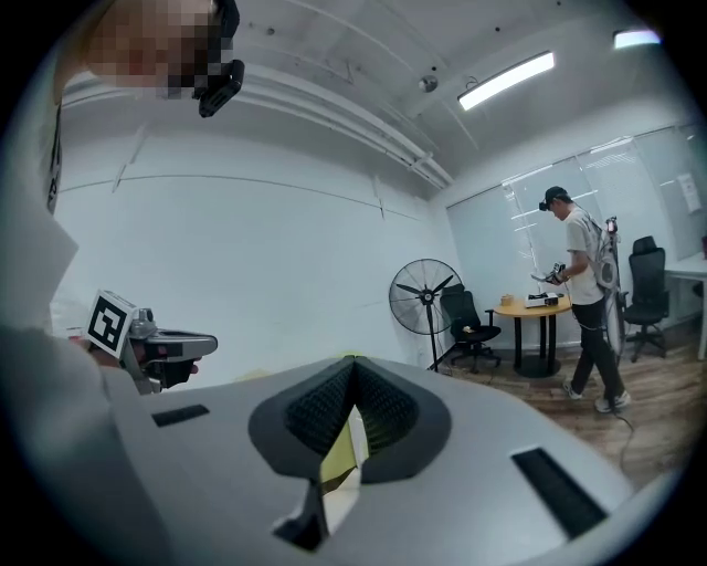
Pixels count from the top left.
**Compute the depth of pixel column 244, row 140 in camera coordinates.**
Around 108 centimetres

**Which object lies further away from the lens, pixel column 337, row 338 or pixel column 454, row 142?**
Pixel column 454, row 142

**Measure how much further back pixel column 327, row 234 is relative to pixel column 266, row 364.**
Around 48 centimetres

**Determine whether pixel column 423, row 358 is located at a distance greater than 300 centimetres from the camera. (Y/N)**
N

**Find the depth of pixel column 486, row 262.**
Around 218 centimetres

